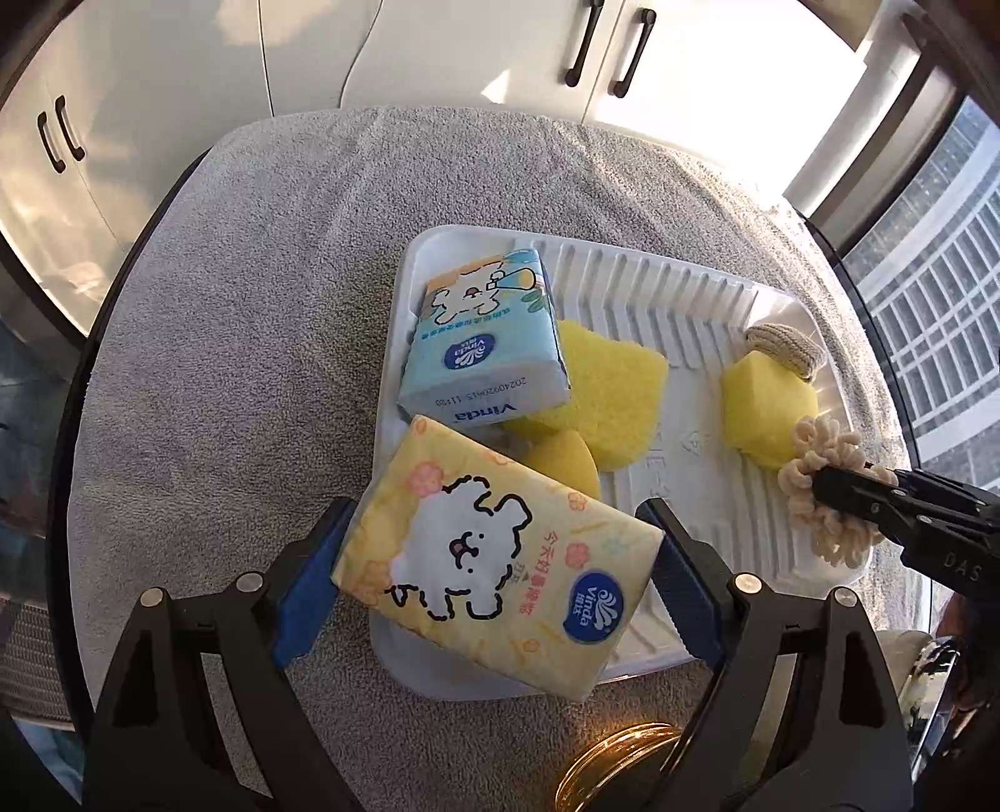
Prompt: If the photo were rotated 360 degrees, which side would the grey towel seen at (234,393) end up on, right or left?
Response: left

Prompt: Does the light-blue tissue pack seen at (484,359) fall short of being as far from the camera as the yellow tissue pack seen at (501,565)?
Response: no

